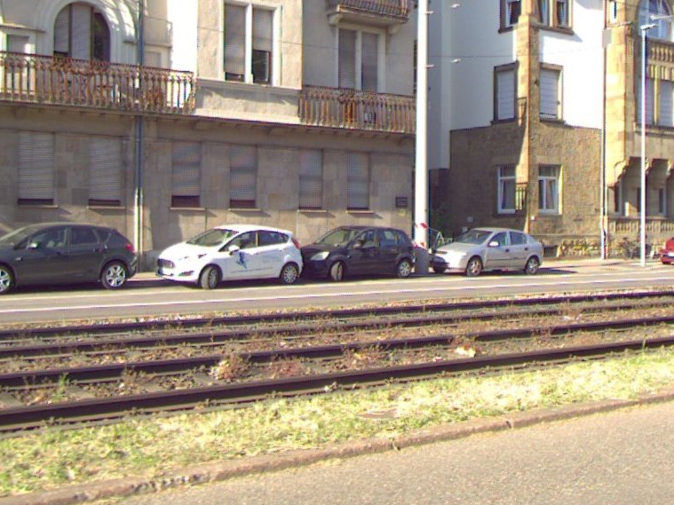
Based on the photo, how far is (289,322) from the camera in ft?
37.7

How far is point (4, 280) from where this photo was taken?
19159mm

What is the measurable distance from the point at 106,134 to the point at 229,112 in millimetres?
3772

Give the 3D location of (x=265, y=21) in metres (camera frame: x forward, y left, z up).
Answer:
(26.84, 2.25, 6.91)

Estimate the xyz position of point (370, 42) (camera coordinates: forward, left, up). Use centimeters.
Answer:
(3031, -116, 705)

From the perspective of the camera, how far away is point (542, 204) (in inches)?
1418

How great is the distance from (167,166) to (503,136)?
15.5m

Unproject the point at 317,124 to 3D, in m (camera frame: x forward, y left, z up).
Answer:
(28.71, 0.67, 4.05)

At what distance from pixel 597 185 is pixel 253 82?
1759 cm

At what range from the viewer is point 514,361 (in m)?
9.44

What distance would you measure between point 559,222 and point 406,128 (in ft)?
30.4

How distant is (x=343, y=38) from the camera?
2954 centimetres

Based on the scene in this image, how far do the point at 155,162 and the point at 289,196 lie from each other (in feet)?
15.8

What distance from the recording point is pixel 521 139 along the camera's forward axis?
1373 inches

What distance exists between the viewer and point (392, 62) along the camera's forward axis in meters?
30.6

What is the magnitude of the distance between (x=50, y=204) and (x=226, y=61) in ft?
21.9

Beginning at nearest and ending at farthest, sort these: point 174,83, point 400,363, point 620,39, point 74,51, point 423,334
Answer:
point 400,363, point 423,334, point 74,51, point 174,83, point 620,39

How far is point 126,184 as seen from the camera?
24.9 meters

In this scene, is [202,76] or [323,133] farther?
[323,133]

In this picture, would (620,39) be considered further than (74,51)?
Yes

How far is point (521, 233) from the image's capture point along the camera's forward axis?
28.6 meters

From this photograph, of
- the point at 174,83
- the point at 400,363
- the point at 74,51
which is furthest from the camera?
the point at 174,83

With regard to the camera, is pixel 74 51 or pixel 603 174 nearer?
pixel 74 51
